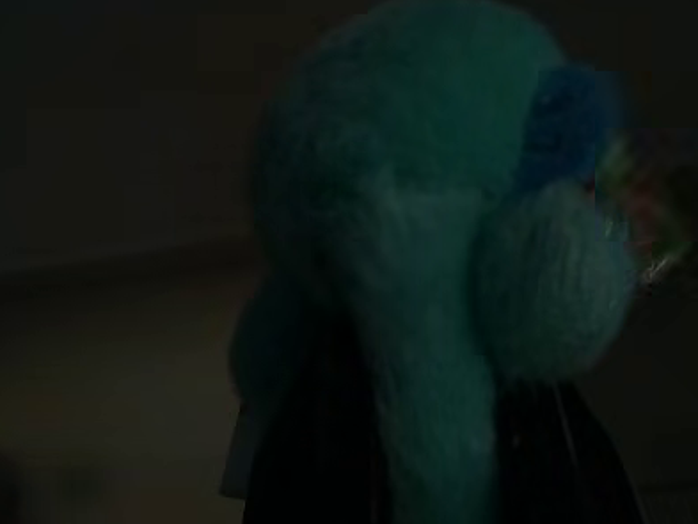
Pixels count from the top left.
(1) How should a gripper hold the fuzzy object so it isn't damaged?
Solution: Gently, with a light squeeze
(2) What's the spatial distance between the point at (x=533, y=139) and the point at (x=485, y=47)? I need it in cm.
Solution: 1.5
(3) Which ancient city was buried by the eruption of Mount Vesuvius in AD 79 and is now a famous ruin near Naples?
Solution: Pompeii
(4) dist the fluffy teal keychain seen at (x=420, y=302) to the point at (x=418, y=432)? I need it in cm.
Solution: 1.3
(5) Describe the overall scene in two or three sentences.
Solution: A fuzzy teal object with rounded parts fills the middle of a very dark, blurry photo, with dark shapes below it on either side. There is a deep blue patch near its upper right, and a speckled, multicoloured blur at the right side. The background is dim and plain, with a slightly lighter brownish area at the lower left.
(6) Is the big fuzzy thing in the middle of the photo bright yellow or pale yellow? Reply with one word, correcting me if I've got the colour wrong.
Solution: Teal
